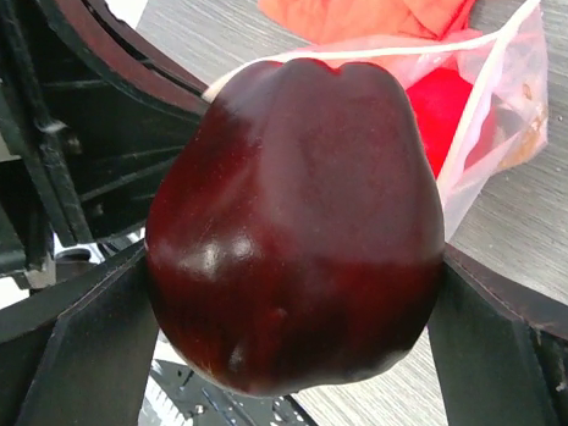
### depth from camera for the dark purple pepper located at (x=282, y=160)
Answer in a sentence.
Measured from the camera, the dark purple pepper located at (x=282, y=160) is 10.0 cm away.

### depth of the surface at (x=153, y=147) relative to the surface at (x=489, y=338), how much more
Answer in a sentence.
The distance from the camera to the surface at (x=153, y=147) exceeds that to the surface at (x=489, y=338) by 7.2 cm.

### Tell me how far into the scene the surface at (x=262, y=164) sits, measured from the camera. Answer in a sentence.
Measured from the camera, the surface at (x=262, y=164) is 10.0 cm away.

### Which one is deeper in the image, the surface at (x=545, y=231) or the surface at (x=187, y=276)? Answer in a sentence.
For the surface at (x=187, y=276) versus the surface at (x=545, y=231), the deeper object is the surface at (x=545, y=231).

